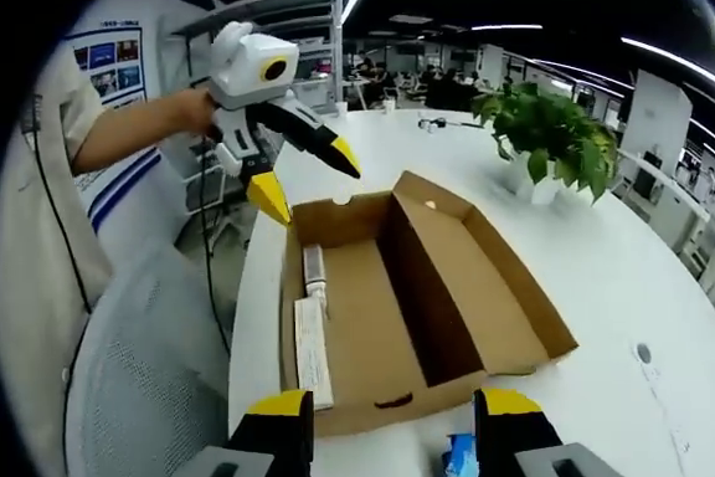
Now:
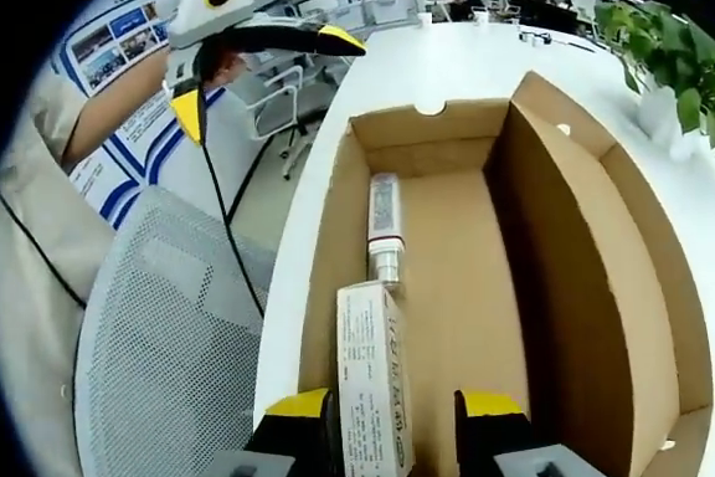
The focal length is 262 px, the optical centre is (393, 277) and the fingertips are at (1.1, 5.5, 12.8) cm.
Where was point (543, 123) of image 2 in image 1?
[414, 205]
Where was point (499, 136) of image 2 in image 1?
[386, 216]
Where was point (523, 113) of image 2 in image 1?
[399, 201]
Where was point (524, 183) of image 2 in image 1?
[401, 244]
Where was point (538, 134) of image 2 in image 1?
[406, 213]
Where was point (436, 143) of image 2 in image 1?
[345, 222]
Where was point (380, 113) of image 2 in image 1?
[310, 204]
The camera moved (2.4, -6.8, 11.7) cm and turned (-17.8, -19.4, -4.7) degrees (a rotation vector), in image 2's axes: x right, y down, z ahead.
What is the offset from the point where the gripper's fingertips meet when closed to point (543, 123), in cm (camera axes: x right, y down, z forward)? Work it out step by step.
Match in image 1: (414, 205)
Lens distortion: too large to triangulate
Depth by eye: about 17.7 cm
Right of the camera: about 13.4 cm
Down from the camera: about -13.8 cm
Offset = (right, down, depth) - fingertips = (13.4, -13.8, 17.7) - (1.1, 5.5, 12.8) = (12.3, -19.3, 4.9) cm
If I closed now, would that point be between the fingertips? no
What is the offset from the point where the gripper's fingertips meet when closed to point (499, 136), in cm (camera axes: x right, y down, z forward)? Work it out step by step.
Match in image 1: (386, 216)
Lens distortion: too large to triangulate
Depth by eye: about 21.3 cm
Right of the camera: about 10.3 cm
Down from the camera: about -13.7 cm
Offset = (right, down, depth) - fingertips = (10.3, -13.7, 21.3) - (1.1, 5.5, 12.8) = (9.2, -19.2, 8.5) cm
If I closed now, would that point be between the fingertips? no
